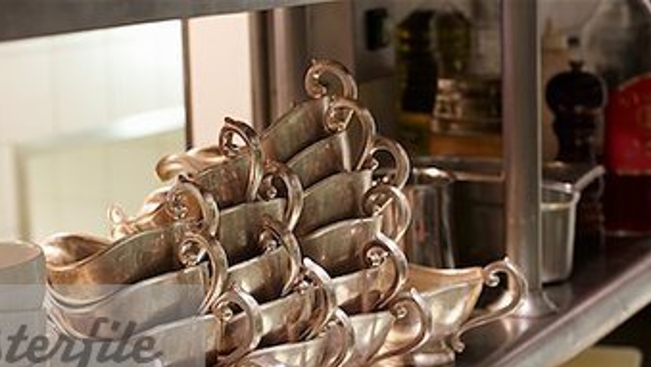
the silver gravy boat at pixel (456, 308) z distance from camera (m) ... 1.62
